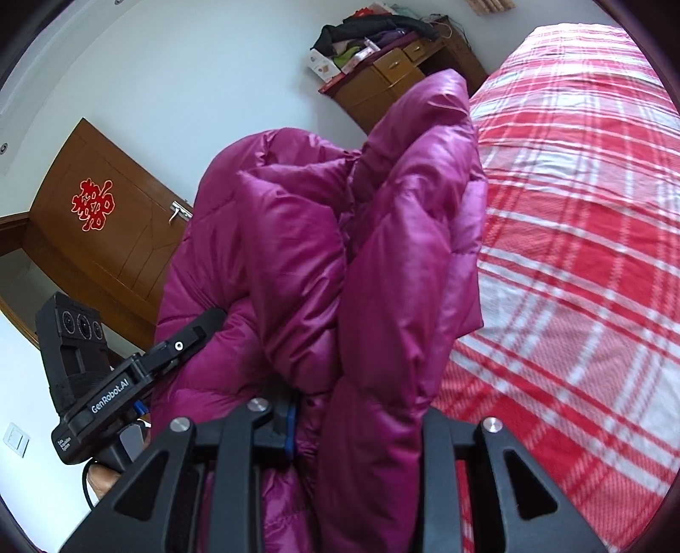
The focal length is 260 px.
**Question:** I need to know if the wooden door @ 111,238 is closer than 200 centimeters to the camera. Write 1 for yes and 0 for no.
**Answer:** 1

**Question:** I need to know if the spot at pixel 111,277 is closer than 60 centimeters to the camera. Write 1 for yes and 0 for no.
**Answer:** 0

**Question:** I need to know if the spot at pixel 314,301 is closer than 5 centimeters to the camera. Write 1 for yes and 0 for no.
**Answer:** 0

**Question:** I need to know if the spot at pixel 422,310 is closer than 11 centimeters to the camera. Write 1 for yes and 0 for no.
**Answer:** 1

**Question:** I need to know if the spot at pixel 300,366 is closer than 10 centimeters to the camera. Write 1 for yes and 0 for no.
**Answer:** 1

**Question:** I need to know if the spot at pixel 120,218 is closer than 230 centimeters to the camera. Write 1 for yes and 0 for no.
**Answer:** 1

